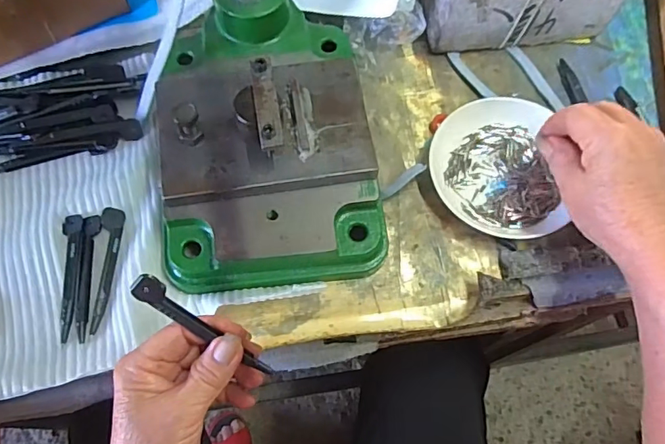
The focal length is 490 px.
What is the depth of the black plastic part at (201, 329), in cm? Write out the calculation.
Endpoints: (135, 281), (273, 373)
True span ~ 9.7 cm
Apparent span = sqrt((273 - 135)**2 + (373 - 281)**2) = 166 px
Depth = focal length * true span / apparent span = 490 * 9.7 / 166 = 28.6 cm
